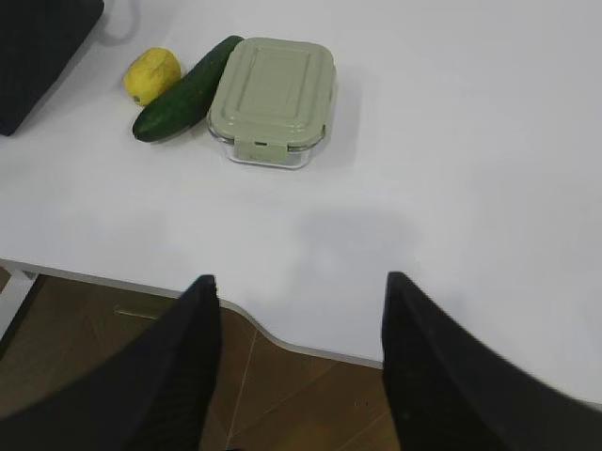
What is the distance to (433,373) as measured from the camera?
80 mm

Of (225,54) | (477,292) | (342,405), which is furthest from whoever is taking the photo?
(342,405)

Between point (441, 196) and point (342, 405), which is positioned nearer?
point (441, 196)

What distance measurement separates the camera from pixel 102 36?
1.792 ft

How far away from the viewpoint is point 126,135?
459mm

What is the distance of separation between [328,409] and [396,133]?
2.640 feet

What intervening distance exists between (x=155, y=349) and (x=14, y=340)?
1.279 meters

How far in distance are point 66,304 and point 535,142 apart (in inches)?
44.88

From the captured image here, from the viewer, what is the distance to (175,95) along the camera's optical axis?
44.3 cm

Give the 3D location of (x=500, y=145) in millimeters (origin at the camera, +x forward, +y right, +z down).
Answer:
(457, 195, -62)

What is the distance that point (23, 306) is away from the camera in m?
1.164

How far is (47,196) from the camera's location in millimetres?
416

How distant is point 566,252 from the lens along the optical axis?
390 millimetres

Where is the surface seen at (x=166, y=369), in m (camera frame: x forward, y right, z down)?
(0.076, -0.022, 0.026)

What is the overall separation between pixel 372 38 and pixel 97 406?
552mm

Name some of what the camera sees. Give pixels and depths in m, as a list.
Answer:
- lunch box [273,98]: 0.413 m

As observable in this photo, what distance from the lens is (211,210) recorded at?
41.0 centimetres

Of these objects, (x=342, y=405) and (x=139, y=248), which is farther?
(x=342, y=405)
